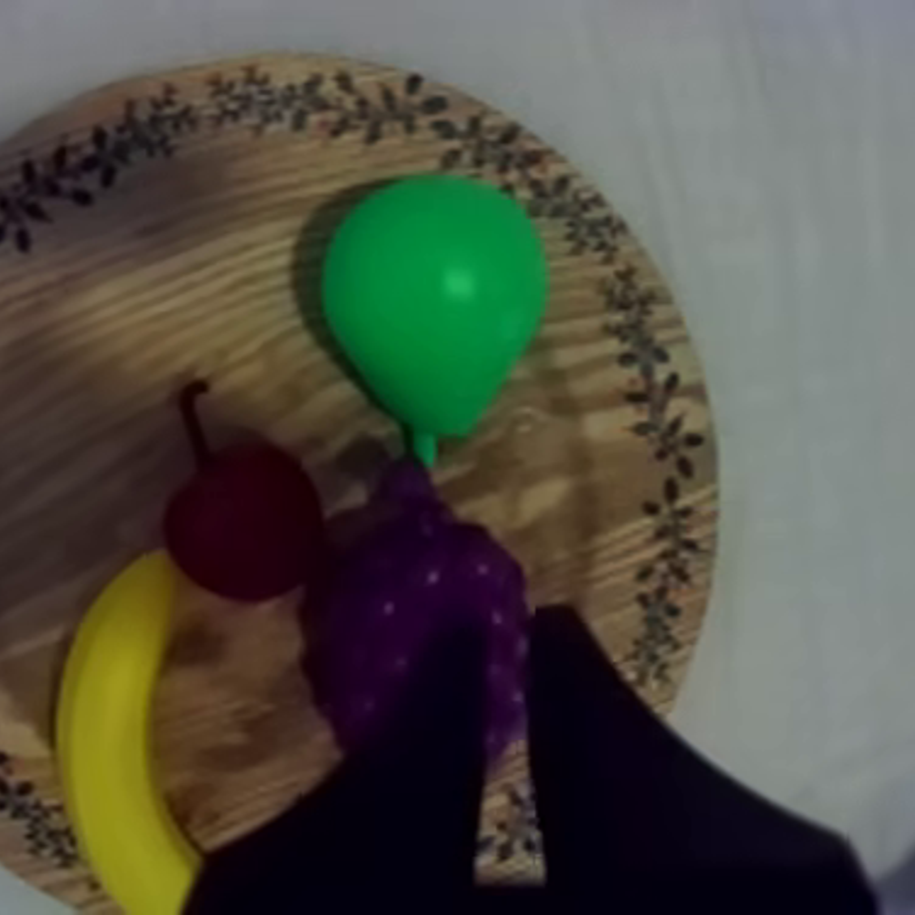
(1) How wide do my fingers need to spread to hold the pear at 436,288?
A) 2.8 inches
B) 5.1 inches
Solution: A)
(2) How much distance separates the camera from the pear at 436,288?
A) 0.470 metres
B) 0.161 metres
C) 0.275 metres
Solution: C)
